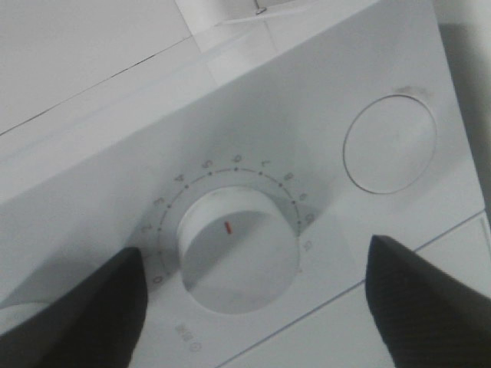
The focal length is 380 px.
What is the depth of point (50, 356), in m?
0.07
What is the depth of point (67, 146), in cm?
12.6
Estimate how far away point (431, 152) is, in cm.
13.6
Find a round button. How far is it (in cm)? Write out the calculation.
Pixel: (391, 138)
Edges: (366, 190), (413, 98)
Apparent size = √((413 − 366)² + (190 − 98)²) = 103 px
Actual size ≈ 3.4 cm
Depth = focal length × actual size ÷ apparent size = 380 × 3.4 ÷ 103 = 12.5 cm
